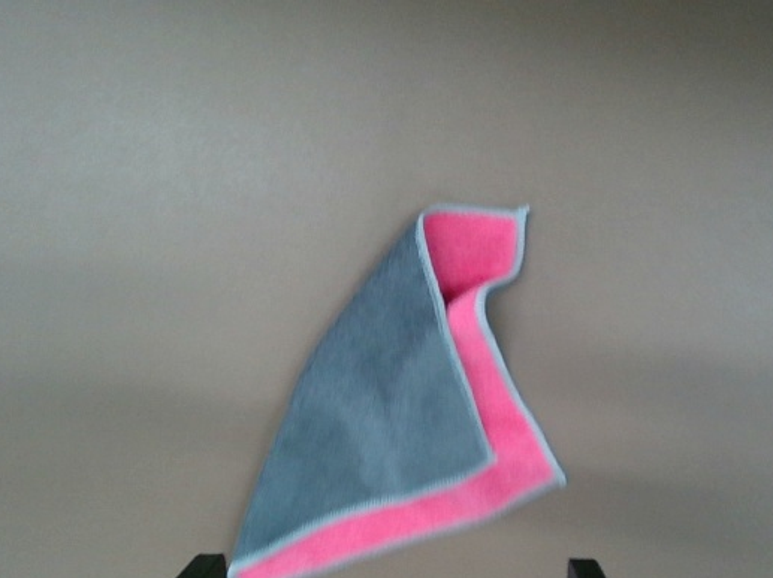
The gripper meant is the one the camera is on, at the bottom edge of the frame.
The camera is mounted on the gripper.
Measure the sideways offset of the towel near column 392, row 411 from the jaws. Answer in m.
Left 0.017 m
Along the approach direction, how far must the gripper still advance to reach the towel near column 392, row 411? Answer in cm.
19.8 cm
